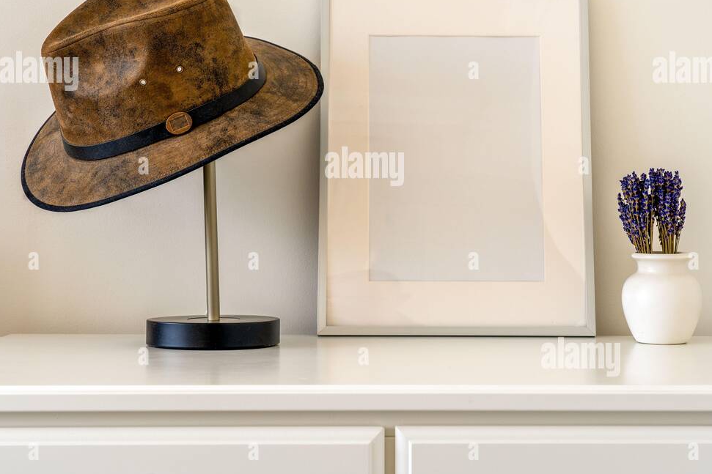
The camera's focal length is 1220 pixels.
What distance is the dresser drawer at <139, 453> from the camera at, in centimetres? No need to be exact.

116 cm.

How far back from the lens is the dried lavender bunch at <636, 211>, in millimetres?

1445 mm.

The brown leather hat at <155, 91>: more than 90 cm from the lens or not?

Yes.

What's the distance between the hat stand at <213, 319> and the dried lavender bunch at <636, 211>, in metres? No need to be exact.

0.51 m.

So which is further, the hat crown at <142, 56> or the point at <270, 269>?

The point at <270, 269>.

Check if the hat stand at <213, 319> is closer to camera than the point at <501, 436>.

No.

